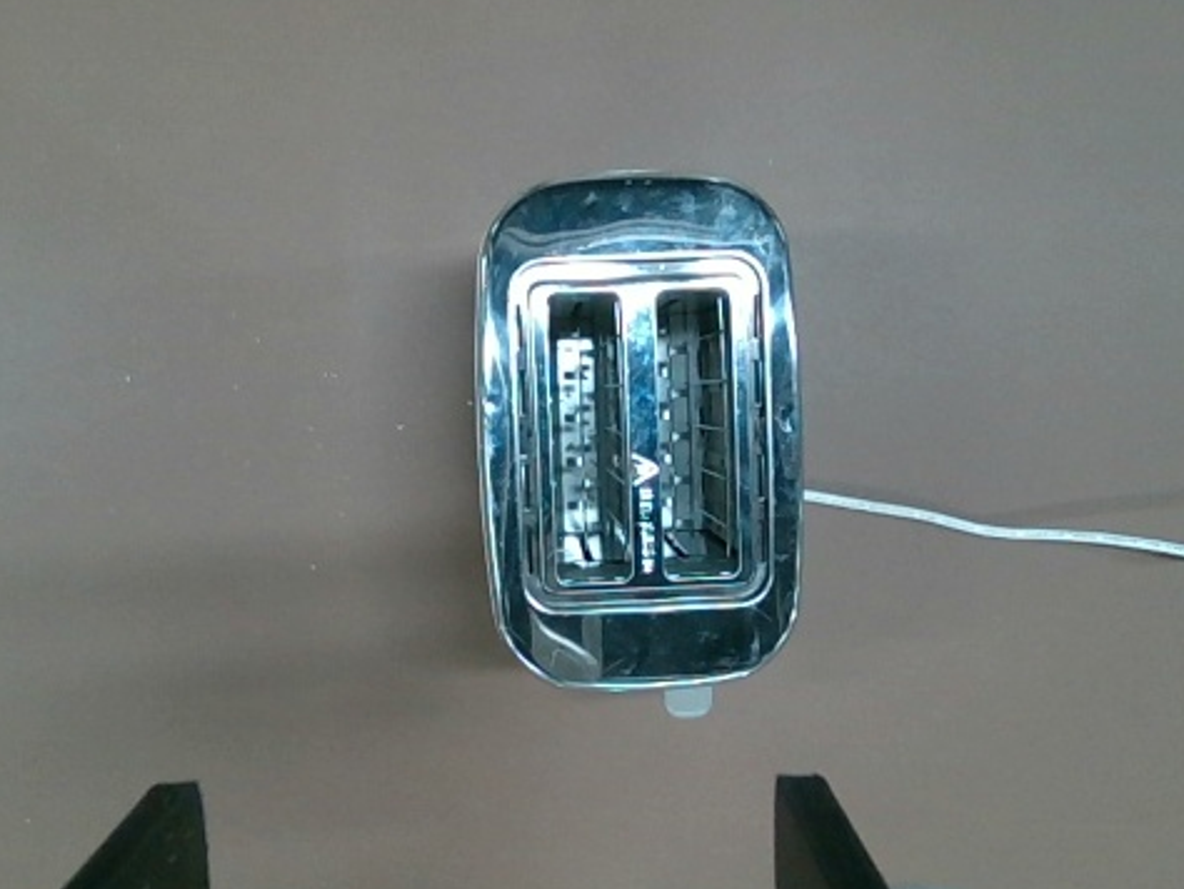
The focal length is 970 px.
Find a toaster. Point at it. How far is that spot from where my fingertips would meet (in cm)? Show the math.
Where the fingertips would meet: at (492, 795), depth ≈ 16.4 cm
Toaster: at (635, 443), depth ≈ 47.2 cm
Forward = object depth − fingertip depth = 47.2 − 16.4 = 30.8 cm
Right of the fingertips ≈ 5.0 cm
Down from the fingertips ≈ -6.0 cm
Distance = √(forward² + right² + down²) = √(30.8² + 5.0² + (-6.0)²) = 31.8 cm
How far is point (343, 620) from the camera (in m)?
0.65
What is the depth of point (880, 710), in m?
0.65
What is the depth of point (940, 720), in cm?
65.5
